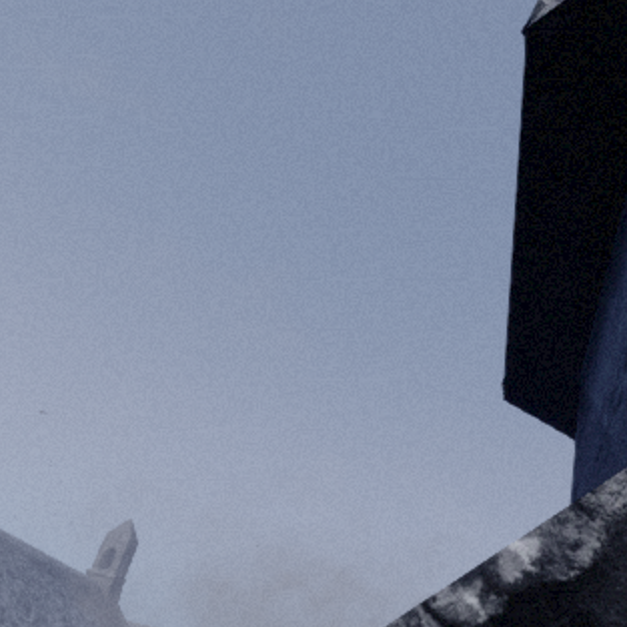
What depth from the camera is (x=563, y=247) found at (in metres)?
4.48

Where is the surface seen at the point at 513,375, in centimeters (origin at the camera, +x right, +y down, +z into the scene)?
(185, 59, 573)

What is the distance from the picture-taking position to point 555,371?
18.6 ft

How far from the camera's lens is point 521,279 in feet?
15.6

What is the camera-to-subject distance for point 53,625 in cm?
2808

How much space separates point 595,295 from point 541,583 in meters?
3.69

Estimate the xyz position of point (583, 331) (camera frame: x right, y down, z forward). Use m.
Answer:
(2.26, 0.17, 5.21)

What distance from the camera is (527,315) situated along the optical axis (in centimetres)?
507

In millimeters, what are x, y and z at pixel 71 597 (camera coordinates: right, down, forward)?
(-12239, 14573, 31866)

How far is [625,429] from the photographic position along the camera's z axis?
278 cm

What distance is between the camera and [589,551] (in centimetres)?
170

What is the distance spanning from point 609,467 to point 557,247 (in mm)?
1872

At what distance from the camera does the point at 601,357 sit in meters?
4.16

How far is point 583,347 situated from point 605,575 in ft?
13.2

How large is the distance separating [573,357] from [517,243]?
1604 millimetres

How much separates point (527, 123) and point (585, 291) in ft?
5.41

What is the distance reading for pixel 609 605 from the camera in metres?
1.62
